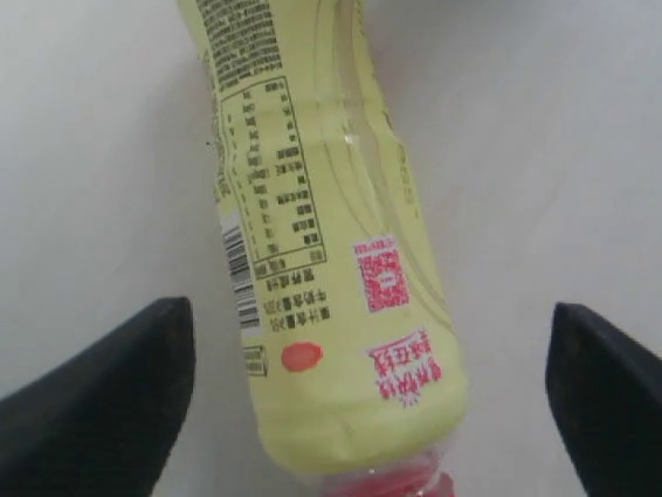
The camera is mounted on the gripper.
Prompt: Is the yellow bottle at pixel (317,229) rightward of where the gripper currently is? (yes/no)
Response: No

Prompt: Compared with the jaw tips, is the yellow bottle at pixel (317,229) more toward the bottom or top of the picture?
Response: Top

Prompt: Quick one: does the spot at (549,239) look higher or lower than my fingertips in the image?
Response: Higher

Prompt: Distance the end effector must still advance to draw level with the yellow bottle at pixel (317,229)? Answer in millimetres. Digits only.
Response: 35

